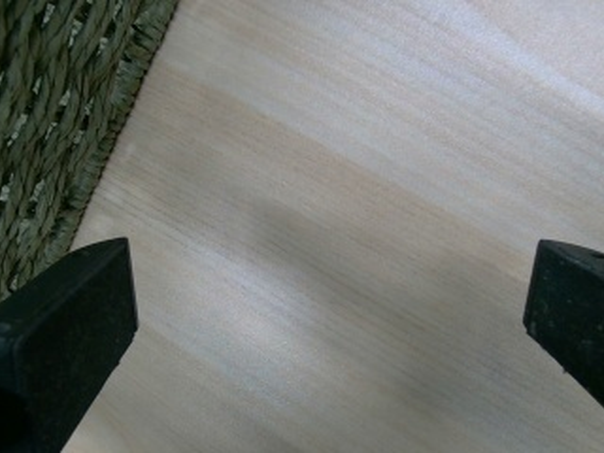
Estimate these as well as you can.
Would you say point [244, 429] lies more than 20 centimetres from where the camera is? no
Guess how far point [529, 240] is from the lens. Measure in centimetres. approx. 11.9 centimetres
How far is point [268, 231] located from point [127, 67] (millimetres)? approx. 67 millimetres
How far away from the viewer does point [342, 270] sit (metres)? approx. 0.129 metres
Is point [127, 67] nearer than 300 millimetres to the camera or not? yes
